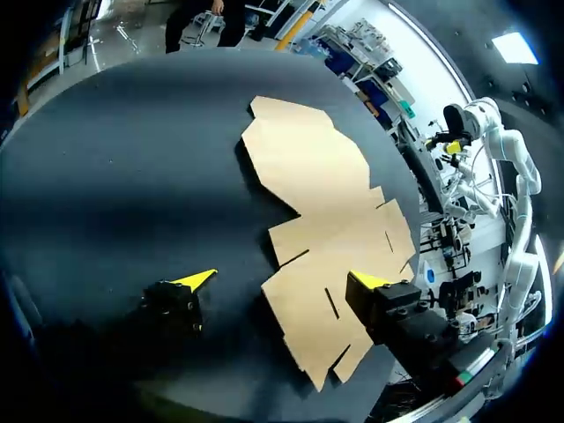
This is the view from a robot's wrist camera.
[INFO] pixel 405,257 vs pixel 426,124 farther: pixel 426,124
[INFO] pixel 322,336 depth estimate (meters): 0.160
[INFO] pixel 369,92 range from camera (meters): 3.267
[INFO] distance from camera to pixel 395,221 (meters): 0.343
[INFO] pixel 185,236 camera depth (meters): 0.131
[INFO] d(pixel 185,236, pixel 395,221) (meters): 0.379
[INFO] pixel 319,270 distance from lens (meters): 0.188
